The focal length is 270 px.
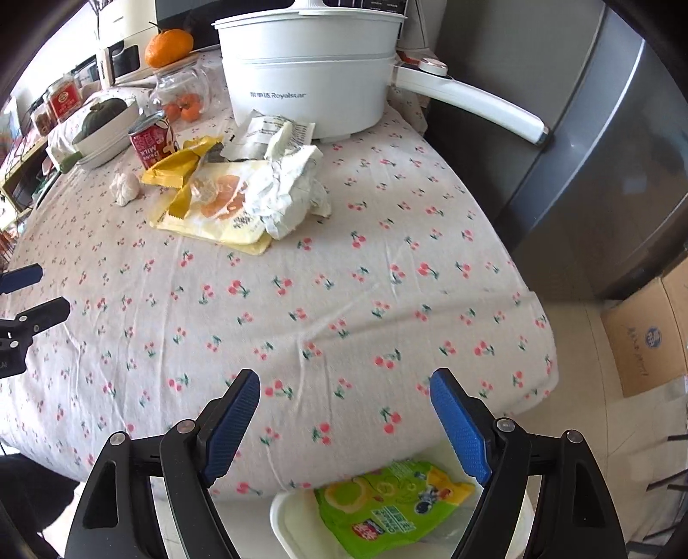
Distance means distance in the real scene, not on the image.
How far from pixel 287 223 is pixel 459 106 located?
257 millimetres

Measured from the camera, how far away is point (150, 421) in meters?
0.14

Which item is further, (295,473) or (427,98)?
(427,98)

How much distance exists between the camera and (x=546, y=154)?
239 mm

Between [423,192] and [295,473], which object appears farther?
[423,192]

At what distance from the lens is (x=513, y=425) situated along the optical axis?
68 millimetres

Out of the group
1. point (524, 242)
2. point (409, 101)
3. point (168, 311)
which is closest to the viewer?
point (168, 311)

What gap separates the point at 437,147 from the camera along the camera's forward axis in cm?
55.2

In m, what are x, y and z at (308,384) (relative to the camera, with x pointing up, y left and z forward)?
(-0.053, 0.024, 0.165)

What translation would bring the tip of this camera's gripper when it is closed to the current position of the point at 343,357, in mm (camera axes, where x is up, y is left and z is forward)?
(0, 2, 43)

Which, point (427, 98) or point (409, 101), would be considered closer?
point (409, 101)

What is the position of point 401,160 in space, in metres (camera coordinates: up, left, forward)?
(0.166, -0.065, 0.274)

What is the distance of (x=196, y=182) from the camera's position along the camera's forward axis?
0.22m

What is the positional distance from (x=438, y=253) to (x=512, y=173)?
0.27m

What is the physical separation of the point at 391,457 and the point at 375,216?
197 mm

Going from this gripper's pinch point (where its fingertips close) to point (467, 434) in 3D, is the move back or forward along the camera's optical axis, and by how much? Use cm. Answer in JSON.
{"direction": "back", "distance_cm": 5.7}

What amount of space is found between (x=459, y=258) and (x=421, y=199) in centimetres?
7.6

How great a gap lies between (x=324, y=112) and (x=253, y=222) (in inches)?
6.07

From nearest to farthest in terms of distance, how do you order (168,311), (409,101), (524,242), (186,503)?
(186,503) → (168,311) → (524,242) → (409,101)

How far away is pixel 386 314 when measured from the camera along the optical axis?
0.18m

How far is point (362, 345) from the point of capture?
17.5 centimetres

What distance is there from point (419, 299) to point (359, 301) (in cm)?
4.4

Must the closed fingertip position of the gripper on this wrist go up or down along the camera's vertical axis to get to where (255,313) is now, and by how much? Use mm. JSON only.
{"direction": "up", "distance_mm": 28}

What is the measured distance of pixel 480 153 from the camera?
0.39 meters

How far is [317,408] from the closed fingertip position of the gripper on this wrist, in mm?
46

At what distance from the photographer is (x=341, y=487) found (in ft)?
0.91

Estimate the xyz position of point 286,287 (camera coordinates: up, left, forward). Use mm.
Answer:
(11, 44, 195)
